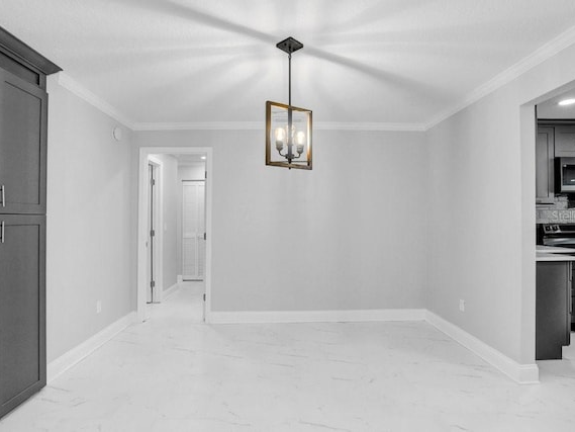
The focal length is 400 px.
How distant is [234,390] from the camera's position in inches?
113

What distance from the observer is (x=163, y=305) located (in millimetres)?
5729

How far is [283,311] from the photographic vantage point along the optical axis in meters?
4.74

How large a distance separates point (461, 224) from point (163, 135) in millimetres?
3474

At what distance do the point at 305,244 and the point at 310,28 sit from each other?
2762 millimetres

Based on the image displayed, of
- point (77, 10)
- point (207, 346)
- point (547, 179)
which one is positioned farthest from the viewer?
point (547, 179)

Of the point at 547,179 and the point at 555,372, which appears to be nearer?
the point at 555,372

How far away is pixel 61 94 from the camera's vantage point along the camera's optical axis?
10.5 feet

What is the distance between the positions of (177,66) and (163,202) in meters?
3.44

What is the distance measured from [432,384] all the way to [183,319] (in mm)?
3050

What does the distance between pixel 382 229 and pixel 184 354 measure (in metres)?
2.63

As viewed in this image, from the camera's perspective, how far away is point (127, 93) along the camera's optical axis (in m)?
3.66

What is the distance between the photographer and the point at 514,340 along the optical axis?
3072 millimetres

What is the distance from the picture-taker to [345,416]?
97.9 inches

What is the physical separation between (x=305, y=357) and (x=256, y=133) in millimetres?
2605

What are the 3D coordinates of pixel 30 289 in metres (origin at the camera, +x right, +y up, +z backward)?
(-1.75, -0.50, -2.71)

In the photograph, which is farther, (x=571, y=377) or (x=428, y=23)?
(x=571, y=377)

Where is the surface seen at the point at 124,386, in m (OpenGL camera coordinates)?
(-1.19, -1.25, -2.92)

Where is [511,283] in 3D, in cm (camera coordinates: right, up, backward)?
(176, -53, -311)

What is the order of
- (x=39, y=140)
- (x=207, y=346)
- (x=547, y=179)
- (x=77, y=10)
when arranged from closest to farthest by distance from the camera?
(x=77, y=10) → (x=39, y=140) → (x=207, y=346) → (x=547, y=179)

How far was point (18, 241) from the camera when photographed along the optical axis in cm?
257

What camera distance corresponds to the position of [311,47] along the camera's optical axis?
2.68 metres

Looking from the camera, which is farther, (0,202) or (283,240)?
(283,240)
